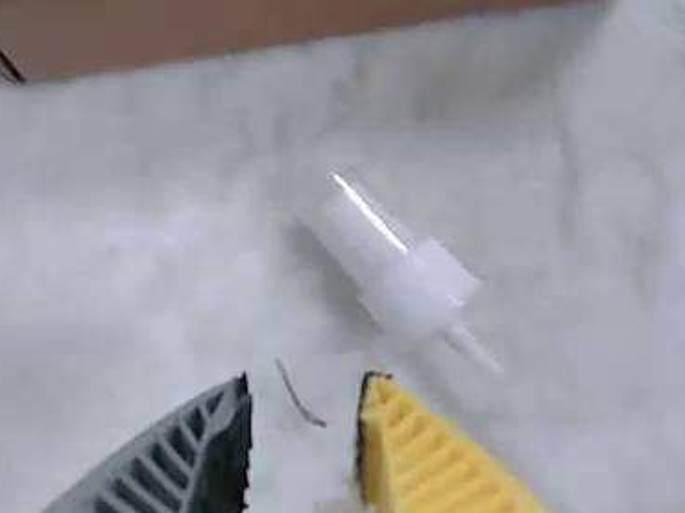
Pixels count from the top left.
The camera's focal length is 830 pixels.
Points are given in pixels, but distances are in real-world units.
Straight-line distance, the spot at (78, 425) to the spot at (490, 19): 14.9 centimeters.
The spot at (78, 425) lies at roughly 19.9 centimeters from the camera.
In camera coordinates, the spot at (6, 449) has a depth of 19.7 centimeters.
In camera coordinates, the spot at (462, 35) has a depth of 22.3 centimeters.
